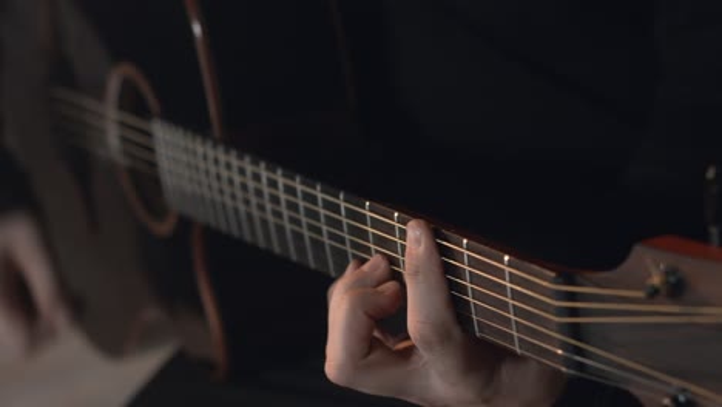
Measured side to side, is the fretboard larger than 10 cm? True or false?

false

